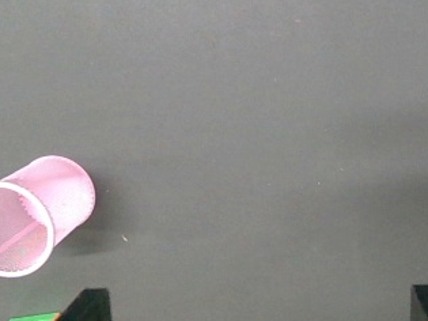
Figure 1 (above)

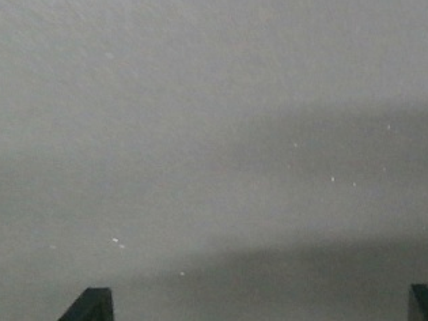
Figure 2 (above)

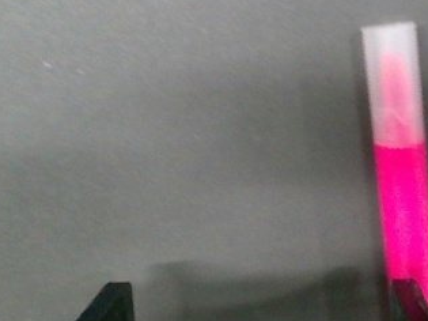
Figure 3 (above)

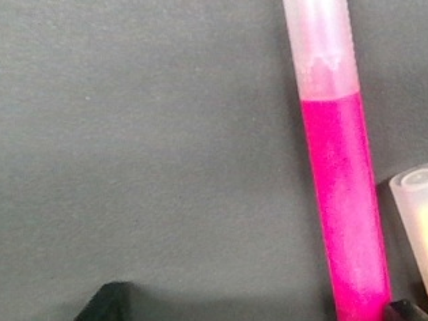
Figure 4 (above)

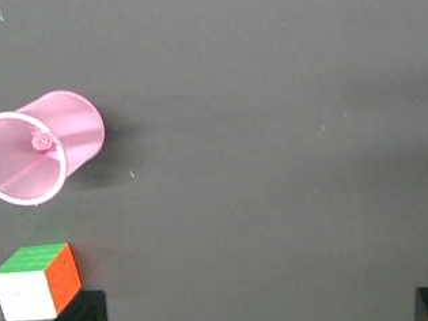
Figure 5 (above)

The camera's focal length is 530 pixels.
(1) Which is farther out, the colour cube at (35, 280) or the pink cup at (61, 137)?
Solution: colour cube
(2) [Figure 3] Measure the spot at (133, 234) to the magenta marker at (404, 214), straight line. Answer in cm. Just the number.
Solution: 8.5
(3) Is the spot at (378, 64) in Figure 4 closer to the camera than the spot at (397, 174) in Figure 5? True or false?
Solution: true
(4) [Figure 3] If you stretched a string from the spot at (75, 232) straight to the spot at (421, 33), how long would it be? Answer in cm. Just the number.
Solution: 12.5
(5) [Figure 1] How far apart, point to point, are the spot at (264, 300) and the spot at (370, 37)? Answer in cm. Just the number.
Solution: 29.9
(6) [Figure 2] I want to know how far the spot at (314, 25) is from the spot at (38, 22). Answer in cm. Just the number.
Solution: 11.6
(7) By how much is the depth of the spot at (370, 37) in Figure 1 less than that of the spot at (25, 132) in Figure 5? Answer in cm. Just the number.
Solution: 8.7
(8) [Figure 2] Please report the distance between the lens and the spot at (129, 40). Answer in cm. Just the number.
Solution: 22.8
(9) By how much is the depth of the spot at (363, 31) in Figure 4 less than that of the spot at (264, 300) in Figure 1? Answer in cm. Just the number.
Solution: 44.9
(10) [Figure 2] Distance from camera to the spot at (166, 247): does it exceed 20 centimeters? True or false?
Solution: true
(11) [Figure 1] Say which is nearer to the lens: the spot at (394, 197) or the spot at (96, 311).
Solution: spot at (96, 311)
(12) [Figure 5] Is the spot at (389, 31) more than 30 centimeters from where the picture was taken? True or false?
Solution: true
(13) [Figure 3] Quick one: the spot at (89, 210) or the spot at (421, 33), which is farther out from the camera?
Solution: spot at (89, 210)
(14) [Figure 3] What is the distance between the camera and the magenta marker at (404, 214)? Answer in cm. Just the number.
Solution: 15.4
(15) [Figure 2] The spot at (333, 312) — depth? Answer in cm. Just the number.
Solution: 24.8
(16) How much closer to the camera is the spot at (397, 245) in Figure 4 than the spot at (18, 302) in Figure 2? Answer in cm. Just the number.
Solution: 12.2
